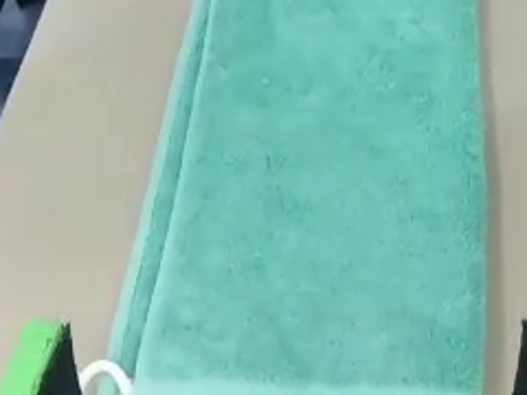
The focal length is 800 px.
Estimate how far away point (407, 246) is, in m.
0.394
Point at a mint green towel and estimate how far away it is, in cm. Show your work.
Position in the image: (332, 156)
Endpoints: (153, 156), (487, 175)
Size in pixels = sqrt((487 - 153)^2 + (175 - 156)^2) = 335 px
Actual size: about 18.3 cm
Distance = focal length * actual size / size in pixels = 800 * 18.3 / 335 = 43.7 cm
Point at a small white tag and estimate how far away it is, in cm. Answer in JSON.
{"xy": [104, 393], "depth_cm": 36.3}
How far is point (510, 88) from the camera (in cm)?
45.2
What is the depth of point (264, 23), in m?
0.494
